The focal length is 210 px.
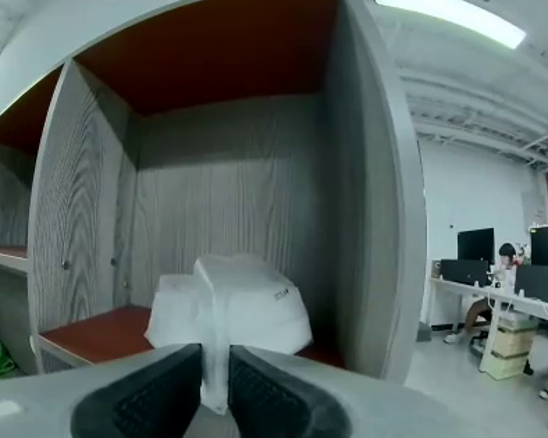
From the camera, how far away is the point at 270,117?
23.9 cm

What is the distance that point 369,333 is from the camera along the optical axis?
4.30 inches

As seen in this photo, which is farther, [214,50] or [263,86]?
[263,86]

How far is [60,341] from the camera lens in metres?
0.09

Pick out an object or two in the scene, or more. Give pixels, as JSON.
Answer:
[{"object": "pack", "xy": [231, 303]}]

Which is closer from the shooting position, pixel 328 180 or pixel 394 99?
pixel 394 99

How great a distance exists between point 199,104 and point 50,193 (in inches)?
7.93

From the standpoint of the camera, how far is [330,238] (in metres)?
0.22

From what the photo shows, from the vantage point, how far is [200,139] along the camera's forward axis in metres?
0.24

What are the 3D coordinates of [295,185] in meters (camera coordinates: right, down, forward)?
(0.023, -0.035, 0.226)

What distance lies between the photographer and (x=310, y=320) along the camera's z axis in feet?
0.67

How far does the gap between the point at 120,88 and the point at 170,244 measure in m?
0.20

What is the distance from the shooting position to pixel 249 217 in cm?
22.4

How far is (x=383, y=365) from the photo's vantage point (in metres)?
0.09

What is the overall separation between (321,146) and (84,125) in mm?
249

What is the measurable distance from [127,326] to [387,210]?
22.4 centimetres

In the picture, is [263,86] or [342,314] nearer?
[342,314]

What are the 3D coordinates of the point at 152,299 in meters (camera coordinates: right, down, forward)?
(-0.145, 0.098, 0.213)
